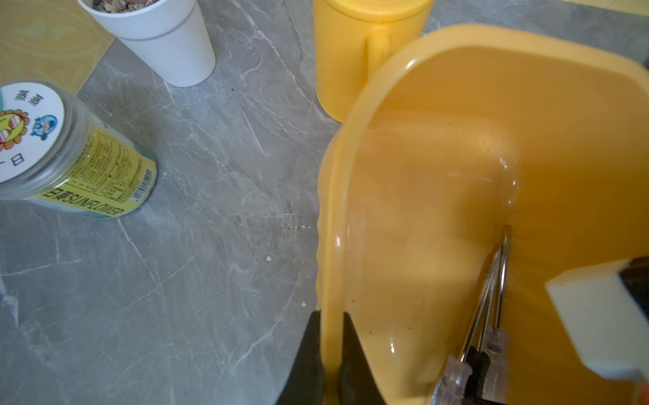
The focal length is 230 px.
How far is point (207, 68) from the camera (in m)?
0.256
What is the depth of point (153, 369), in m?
0.179
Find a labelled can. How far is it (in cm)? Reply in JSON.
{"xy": [73, 167], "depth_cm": 15.4}
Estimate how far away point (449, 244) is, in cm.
16.1
